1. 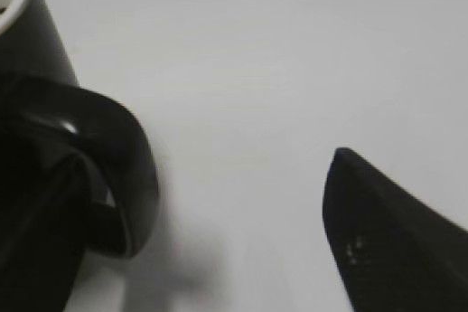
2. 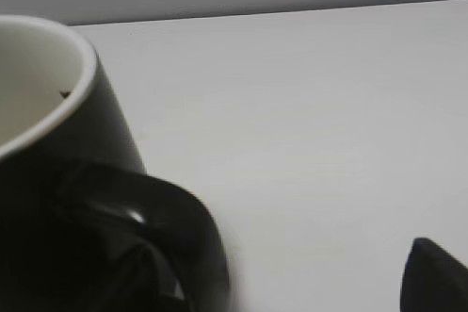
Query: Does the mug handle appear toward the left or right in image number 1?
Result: left
